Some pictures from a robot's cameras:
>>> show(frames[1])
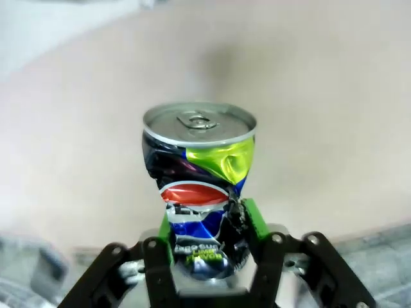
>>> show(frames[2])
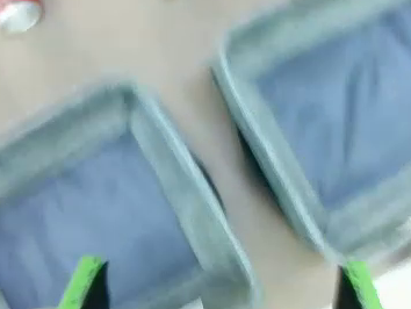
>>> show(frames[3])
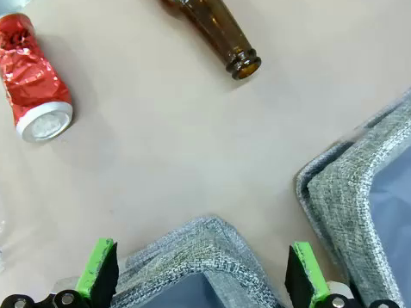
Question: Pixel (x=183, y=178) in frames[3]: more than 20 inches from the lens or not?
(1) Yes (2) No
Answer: (2)

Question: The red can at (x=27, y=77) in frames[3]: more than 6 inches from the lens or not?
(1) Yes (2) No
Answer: (1)

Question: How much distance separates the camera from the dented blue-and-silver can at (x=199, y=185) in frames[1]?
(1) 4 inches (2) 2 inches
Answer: (1)

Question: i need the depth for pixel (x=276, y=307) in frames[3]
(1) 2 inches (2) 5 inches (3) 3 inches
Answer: (2)

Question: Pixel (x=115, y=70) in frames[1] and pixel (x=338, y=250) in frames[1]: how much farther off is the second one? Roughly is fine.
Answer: 3 inches

